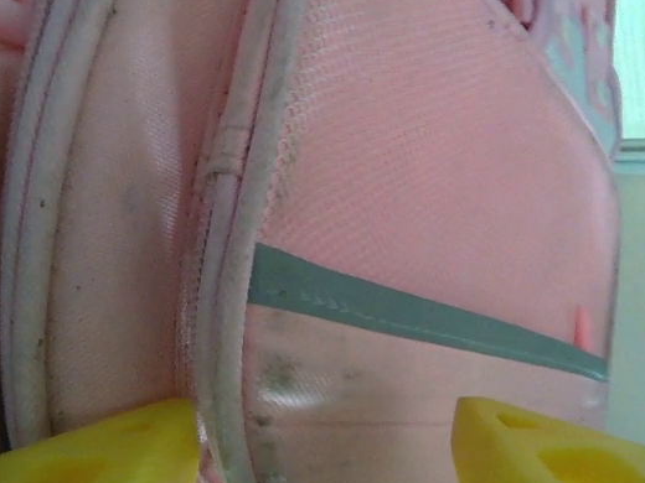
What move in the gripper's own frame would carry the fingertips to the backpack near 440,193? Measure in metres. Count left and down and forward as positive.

[-0.030, -0.027, 0.051]

